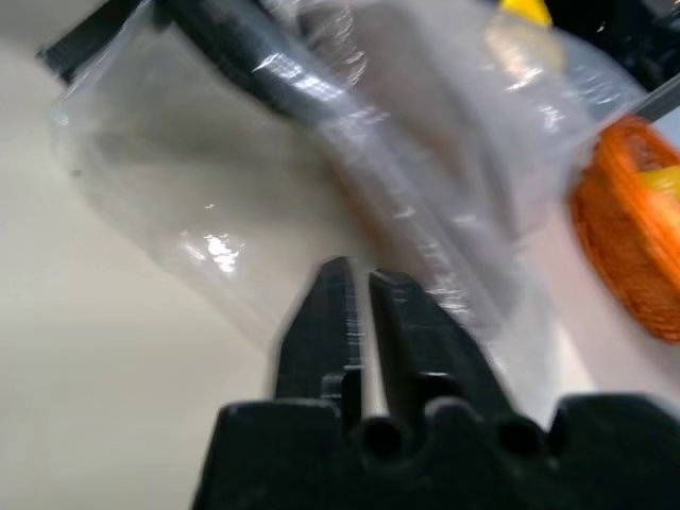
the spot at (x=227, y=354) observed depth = 6 inches
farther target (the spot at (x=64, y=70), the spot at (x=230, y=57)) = the spot at (x=64, y=70)
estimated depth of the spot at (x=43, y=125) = 6 inches
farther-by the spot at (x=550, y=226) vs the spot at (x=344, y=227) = 6 inches
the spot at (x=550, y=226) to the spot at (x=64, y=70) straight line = 14 inches
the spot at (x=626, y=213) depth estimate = 13 inches
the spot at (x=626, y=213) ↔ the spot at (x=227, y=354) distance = 12 inches
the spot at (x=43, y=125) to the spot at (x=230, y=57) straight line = 3 inches
